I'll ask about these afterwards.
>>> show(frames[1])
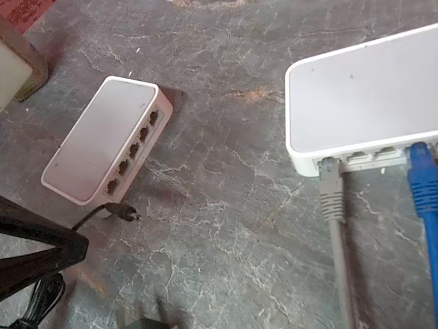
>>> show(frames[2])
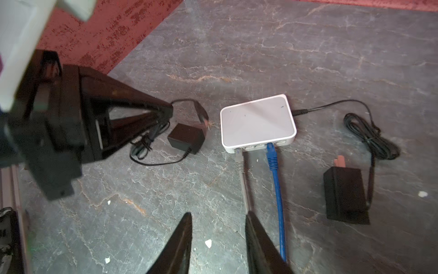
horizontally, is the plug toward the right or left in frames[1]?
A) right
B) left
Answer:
B
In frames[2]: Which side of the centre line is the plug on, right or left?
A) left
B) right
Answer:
B
